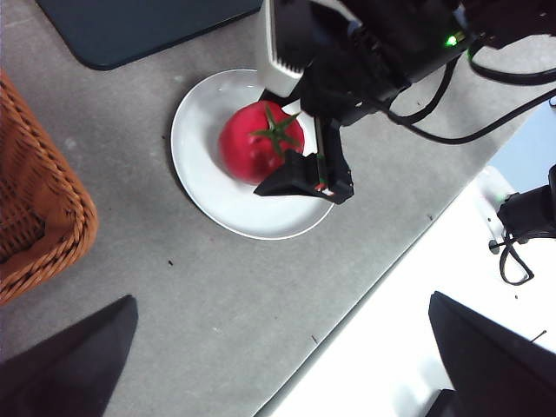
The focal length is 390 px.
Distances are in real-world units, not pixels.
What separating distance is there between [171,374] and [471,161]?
1.545 feet

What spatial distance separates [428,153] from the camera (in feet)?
1.74

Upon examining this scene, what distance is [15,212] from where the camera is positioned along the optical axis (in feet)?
1.03

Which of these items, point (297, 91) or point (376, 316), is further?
point (376, 316)

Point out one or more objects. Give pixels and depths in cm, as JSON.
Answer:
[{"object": "glossy red tomato", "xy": [256, 143], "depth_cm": 36.0}, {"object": "brown wicker basket", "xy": [36, 200], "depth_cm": 31.1}, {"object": "dark flat mat", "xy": [147, 26], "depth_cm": 40.8}, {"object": "shallow white plate", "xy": [209, 191], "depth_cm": 38.8}]

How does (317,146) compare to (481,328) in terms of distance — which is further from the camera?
(317,146)

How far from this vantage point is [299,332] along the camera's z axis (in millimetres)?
391

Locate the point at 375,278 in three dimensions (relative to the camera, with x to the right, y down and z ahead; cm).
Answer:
(10.2, 7.8, 44.4)

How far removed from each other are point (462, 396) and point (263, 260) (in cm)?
30.1

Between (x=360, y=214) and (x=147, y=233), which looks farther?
(x=360, y=214)

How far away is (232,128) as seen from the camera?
0.36m

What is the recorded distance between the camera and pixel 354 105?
0.30 m

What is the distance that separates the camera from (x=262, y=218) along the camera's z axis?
15.89 inches

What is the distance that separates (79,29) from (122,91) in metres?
0.07

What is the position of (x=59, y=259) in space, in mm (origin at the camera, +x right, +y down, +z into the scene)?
(-153, 34, 270)

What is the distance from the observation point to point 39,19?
37.0cm

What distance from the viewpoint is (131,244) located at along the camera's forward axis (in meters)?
0.35

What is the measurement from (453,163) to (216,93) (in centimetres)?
33.3
